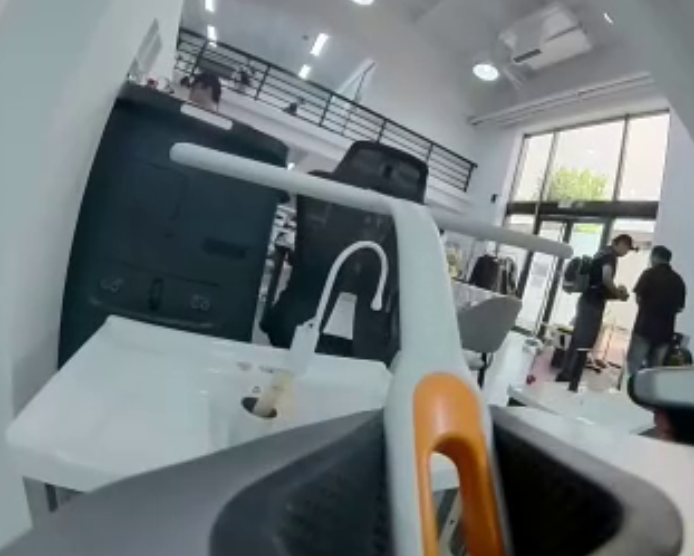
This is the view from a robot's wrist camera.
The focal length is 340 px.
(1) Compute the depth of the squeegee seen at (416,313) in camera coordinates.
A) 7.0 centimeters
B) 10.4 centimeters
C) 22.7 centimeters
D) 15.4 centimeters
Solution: B) 10.4 centimeters
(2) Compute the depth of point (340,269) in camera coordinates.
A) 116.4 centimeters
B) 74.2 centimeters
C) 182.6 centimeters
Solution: A) 116.4 centimeters
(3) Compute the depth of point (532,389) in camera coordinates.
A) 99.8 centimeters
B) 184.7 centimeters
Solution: A) 99.8 centimeters
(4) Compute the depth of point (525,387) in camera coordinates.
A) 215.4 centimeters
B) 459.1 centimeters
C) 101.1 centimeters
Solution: C) 101.1 centimeters
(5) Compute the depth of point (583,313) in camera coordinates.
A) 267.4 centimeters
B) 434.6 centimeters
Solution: A) 267.4 centimeters
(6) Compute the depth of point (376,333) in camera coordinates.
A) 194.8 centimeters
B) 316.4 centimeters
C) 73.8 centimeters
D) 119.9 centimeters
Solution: D) 119.9 centimeters
